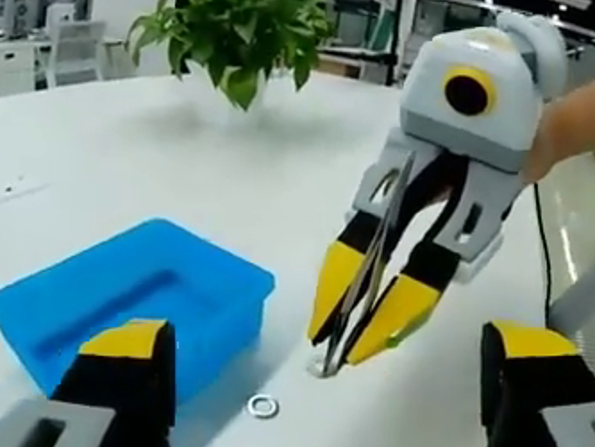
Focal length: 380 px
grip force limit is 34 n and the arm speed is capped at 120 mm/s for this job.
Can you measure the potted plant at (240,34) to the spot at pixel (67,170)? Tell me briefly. Close to 336 mm.
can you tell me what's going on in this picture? a hand-held gripper with yellow tips is holding metal tweezers over a white table, with a small metal ring, a blue bin and a leafy plant nearby.
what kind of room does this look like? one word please office
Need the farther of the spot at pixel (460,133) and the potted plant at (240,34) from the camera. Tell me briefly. Probably the potted plant at (240,34).
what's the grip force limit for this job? the grip force limit is 34 n.
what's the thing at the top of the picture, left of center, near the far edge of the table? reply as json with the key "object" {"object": "green leafy plant"}
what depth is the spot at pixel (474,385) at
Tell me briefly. Maybe 242 mm.
